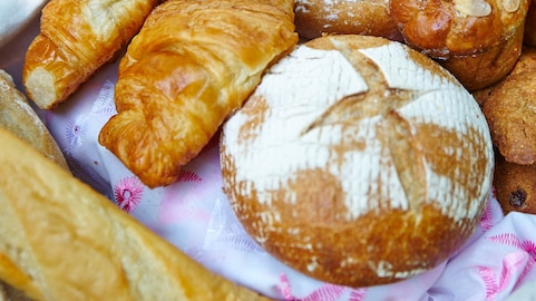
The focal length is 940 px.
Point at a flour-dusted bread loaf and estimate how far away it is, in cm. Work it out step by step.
Position in the image: (359, 161)
Edges: (223, 147), (490, 176)
Size in the image = √((490 − 223)² + (176 − 147)²) = 269 px
Physical size ≈ 15.7 cm
Distance from the camera = focal length × physical size / size in the image = 940 × 15.7 / 269 = 54.9 cm
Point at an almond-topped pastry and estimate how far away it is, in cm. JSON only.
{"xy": [464, 9], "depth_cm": 60.2}
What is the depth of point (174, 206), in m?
0.59
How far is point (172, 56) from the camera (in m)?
0.57
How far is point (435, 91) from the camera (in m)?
0.58
